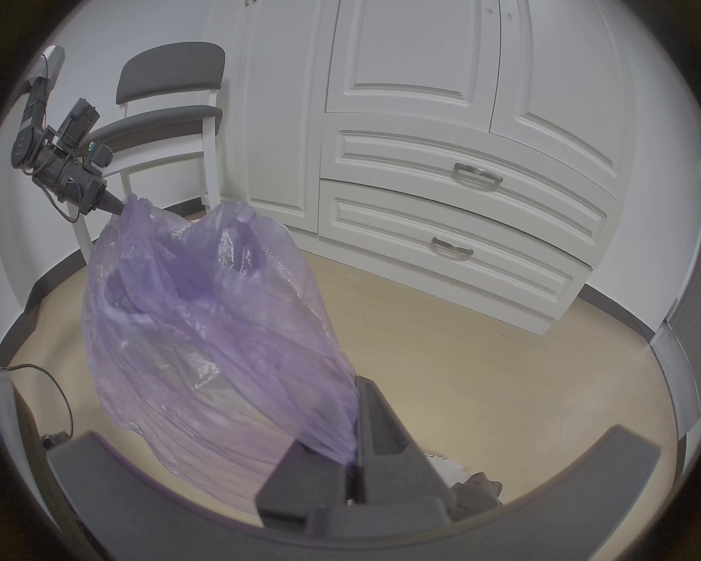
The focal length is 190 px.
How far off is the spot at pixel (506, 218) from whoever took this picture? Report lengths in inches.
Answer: 14
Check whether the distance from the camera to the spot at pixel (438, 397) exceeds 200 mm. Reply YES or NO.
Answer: YES
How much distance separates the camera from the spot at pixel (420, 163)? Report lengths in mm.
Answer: 378
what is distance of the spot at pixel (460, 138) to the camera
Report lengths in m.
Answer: 0.31
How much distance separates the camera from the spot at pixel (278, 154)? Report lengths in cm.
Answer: 52
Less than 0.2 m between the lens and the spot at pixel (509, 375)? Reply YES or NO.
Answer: NO
